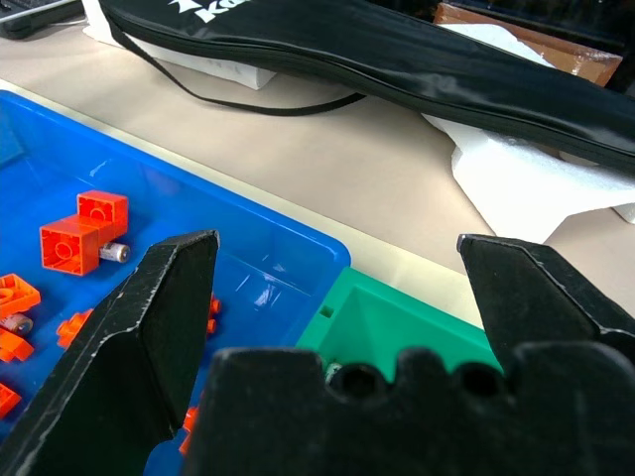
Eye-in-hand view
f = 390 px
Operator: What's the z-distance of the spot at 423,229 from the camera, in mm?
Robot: 333 mm.
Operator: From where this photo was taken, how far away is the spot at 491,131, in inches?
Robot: 12.0 in.
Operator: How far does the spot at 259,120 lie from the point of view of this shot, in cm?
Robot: 41.5 cm.
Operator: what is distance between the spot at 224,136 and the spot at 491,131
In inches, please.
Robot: 9.7 in.
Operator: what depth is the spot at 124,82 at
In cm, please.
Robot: 44.2 cm.
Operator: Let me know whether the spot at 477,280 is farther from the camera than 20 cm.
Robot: Nope.
